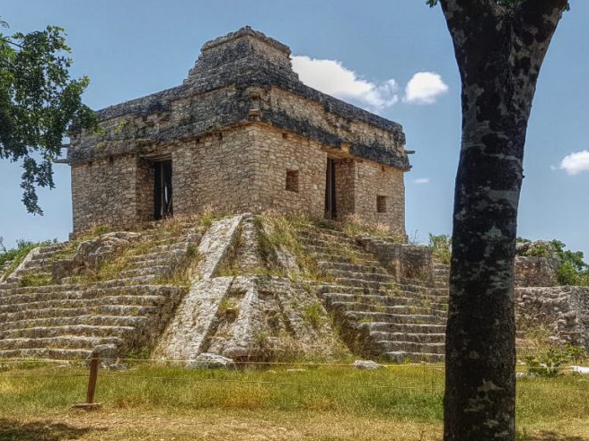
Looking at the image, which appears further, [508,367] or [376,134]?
[376,134]

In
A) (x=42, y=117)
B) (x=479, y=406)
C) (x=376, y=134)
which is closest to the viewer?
(x=479, y=406)

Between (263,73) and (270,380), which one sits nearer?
(270,380)

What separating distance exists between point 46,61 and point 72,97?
0.52m

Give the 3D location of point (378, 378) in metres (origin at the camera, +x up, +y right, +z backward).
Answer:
(-2.28, 1.20, -9.36)

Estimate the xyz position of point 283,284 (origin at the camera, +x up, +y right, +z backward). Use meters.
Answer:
(-1.26, -0.22, -12.77)

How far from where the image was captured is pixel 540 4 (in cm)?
399

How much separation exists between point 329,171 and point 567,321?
767 centimetres

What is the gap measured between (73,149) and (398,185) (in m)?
10.0

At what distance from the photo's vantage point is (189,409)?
298 inches

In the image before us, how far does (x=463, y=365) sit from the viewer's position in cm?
364

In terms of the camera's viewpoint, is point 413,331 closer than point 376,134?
Yes

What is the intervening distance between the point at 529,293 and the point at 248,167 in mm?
7759

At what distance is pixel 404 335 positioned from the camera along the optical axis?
1252 centimetres

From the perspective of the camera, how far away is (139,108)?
62.3 ft

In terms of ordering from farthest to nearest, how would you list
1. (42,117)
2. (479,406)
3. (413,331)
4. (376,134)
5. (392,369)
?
1. (376,134)
2. (413,331)
3. (392,369)
4. (42,117)
5. (479,406)

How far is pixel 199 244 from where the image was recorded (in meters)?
14.8

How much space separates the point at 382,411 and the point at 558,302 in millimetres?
9983

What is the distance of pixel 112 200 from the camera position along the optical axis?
18780 millimetres

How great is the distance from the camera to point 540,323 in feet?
52.7

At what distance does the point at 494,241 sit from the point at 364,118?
16.3 meters

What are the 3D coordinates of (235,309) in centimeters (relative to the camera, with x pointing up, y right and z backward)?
(-162, -107, -1183)

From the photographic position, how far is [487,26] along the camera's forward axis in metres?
3.95
